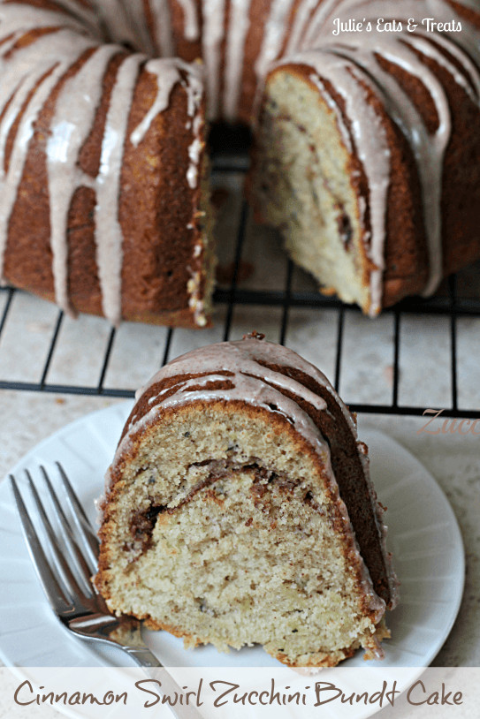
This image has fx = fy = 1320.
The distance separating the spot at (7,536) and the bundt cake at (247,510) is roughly 0.080 m.
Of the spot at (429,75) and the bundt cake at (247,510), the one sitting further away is the spot at (429,75).
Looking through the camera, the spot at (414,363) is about 0.497 m away.
